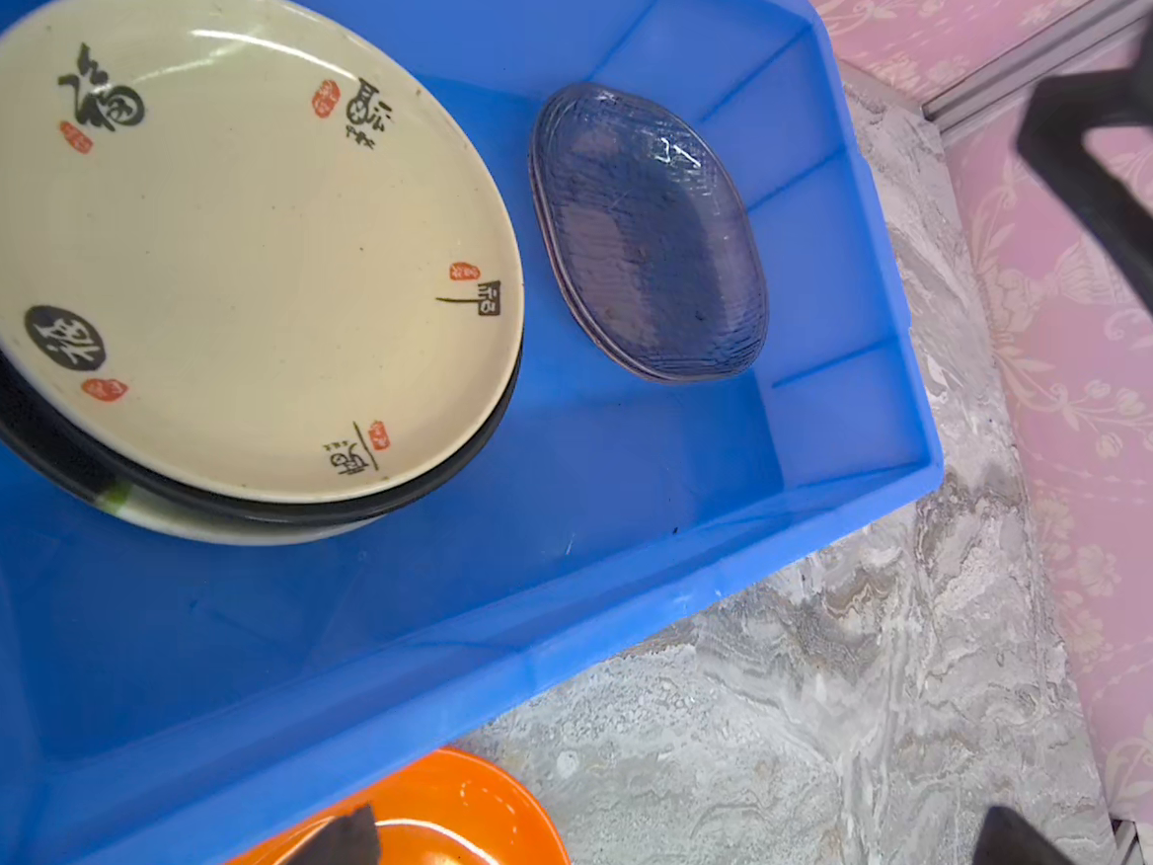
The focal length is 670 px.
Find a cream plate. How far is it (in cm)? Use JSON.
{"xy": [227, 242], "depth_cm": 20.5}
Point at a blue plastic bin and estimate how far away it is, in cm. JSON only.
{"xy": [309, 665], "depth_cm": 21.7}
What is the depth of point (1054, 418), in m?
0.702
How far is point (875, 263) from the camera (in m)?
0.340
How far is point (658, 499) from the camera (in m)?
0.330
